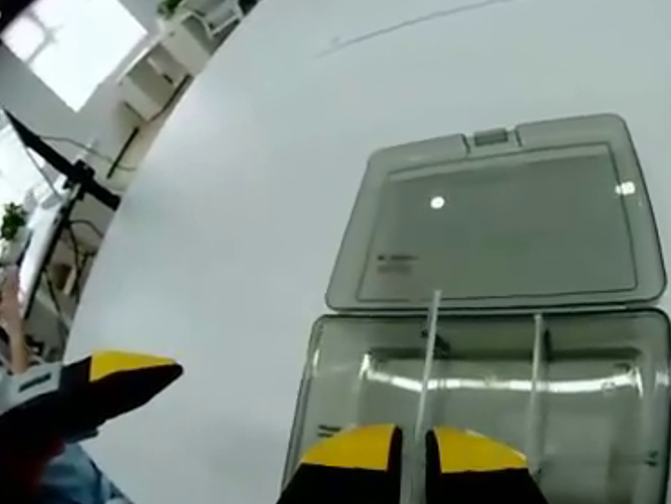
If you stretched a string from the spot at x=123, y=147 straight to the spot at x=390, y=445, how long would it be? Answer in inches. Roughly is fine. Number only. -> 201
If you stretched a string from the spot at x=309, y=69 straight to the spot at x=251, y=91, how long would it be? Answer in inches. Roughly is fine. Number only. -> 5
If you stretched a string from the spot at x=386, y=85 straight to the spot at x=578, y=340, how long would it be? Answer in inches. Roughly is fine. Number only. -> 11
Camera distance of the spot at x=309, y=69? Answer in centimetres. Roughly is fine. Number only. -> 46
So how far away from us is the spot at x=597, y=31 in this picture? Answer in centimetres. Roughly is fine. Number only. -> 23
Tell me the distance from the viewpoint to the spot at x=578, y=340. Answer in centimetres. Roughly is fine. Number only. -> 14
